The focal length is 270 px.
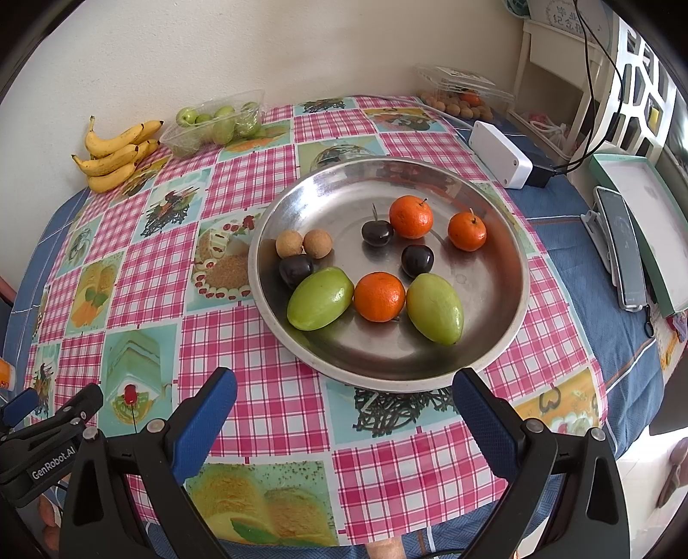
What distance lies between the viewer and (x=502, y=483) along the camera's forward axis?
131 millimetres

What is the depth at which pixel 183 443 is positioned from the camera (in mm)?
60

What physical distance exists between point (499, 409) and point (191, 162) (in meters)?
0.489

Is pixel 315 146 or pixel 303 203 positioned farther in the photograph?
pixel 315 146

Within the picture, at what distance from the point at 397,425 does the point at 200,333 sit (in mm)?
179

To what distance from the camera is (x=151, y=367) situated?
19.2cm

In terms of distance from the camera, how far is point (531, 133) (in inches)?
15.02

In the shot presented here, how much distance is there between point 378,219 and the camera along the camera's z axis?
25.7 centimetres

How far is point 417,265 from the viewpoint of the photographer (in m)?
0.209

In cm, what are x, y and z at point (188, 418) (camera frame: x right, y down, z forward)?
(-5.1, 4.0, 7.0)

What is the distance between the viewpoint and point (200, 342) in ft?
0.670

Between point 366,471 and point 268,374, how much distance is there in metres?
0.102

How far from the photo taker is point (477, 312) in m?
0.201

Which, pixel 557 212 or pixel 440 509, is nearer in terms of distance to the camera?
pixel 440 509

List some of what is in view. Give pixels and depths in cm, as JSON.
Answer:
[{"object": "bench", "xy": [267, 404], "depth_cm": 17.7}, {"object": "steel tray", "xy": [495, 310], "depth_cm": 19.3}]

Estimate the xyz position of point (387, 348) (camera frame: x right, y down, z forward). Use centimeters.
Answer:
(3.3, 4.0, 19.4)

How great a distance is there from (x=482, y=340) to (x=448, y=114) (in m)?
0.448

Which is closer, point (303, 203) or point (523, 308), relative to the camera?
point (523, 308)
